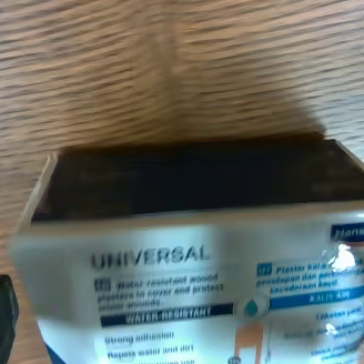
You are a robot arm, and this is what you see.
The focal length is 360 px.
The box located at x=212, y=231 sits 36 mm from the gripper's fingertips.
